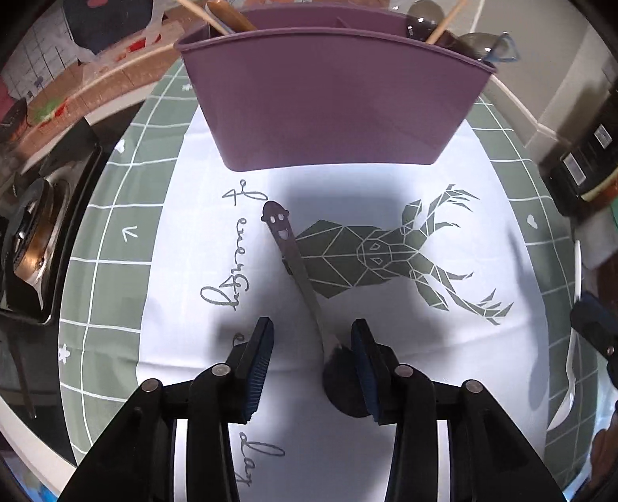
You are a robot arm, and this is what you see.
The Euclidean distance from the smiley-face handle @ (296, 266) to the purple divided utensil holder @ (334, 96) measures 10.4 cm.
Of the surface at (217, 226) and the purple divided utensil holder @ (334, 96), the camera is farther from the surface at (217, 226).
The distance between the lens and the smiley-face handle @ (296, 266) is 14.2 cm.
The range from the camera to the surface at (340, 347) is 12.3 cm.
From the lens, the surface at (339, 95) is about 12.0 cm away.
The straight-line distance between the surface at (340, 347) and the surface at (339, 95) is 14.3 cm.
